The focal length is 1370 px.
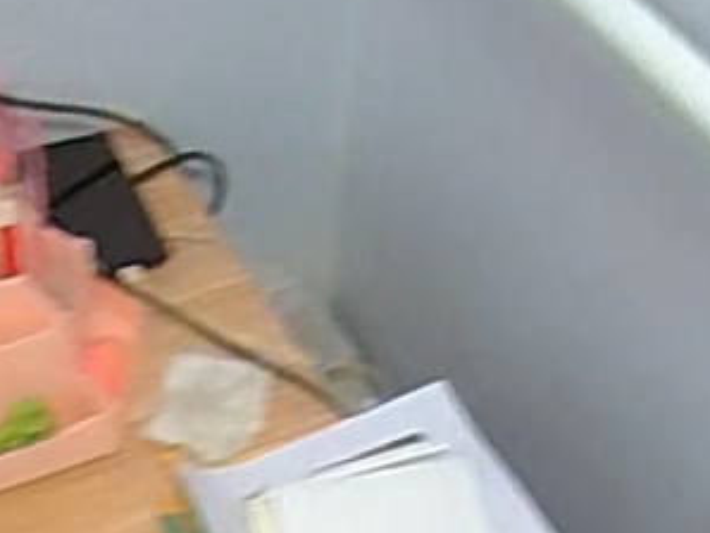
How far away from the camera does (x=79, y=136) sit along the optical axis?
1.09 meters

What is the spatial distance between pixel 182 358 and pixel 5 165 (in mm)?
217

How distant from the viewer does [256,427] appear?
921mm

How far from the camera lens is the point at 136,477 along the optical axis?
88.8 centimetres

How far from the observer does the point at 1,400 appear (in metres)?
0.85

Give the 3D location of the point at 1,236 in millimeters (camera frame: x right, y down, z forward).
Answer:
(-222, -18, 856)

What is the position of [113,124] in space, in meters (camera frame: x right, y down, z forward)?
(-0.194, -0.113, 1.098)

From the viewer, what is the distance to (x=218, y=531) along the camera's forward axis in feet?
2.79

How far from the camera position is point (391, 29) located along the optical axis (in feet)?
3.83

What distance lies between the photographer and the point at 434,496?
86.8 cm

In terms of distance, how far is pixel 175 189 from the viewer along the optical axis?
1118 mm

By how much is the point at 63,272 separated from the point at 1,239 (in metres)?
0.04

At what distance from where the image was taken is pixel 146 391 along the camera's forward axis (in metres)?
0.94

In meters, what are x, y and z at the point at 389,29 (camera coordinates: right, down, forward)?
(0.029, -0.199, 1.169)
